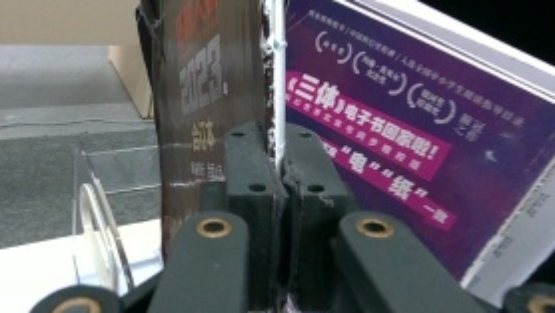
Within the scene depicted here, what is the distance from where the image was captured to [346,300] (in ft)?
0.252

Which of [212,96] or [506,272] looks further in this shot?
[506,272]

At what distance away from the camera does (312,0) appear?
11.36 inches

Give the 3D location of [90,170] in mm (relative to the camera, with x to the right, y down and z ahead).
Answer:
(-112, 9, 251)

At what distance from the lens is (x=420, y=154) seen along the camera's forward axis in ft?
0.799

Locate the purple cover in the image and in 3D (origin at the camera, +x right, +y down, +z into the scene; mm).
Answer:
[418,136], at (76, -11, 244)

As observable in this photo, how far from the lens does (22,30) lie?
1.288 metres

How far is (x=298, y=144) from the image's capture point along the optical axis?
0.352 feet

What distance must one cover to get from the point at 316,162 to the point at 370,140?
178mm

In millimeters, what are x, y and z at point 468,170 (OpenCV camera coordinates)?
(93, 6, 224)

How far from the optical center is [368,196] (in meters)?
0.269

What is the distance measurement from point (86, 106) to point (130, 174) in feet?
5.191

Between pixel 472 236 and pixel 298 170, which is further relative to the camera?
pixel 472 236

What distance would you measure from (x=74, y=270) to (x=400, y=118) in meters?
0.298

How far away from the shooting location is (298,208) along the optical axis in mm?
83

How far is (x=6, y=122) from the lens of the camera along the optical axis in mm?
1507

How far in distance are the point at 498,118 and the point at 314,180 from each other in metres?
0.158

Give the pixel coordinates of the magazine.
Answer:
(216, 56)

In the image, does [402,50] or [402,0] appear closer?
[402,50]
